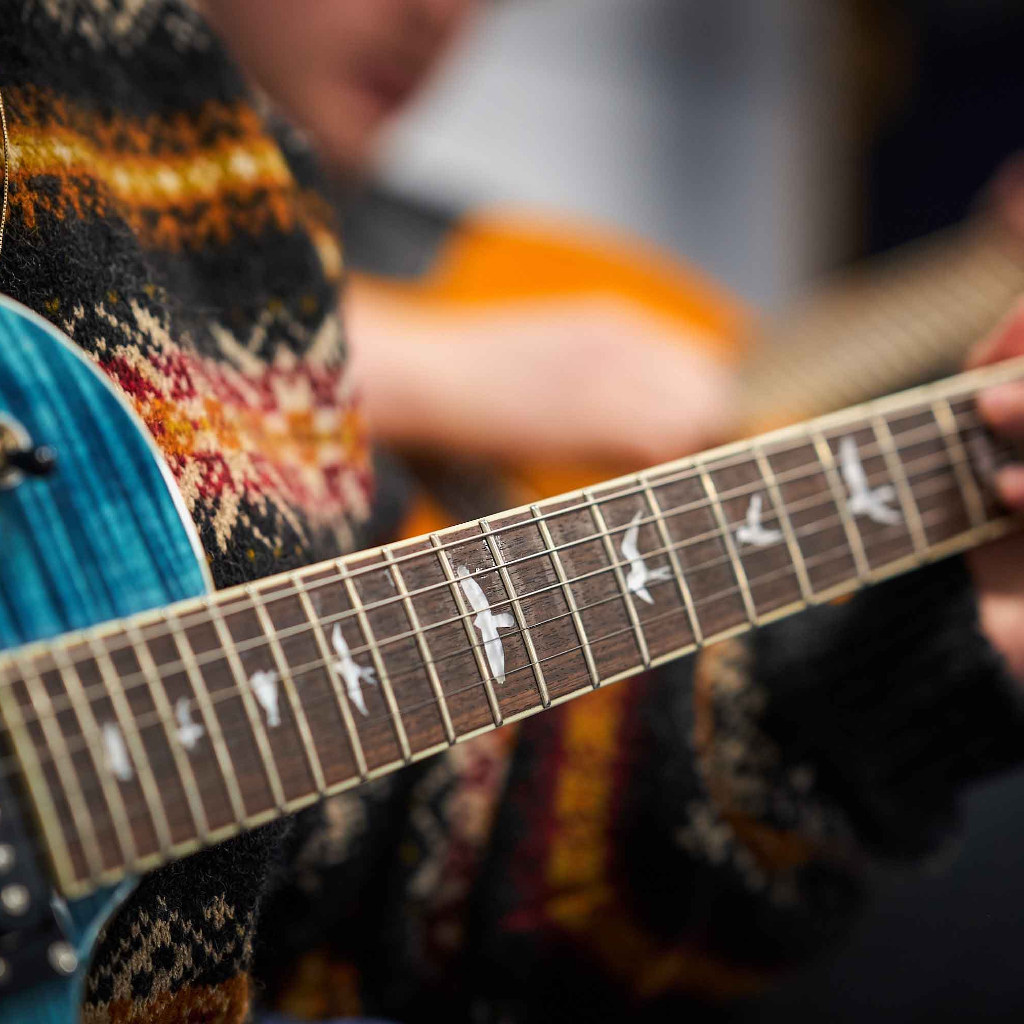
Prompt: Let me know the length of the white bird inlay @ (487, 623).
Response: 3.1 centimeters.

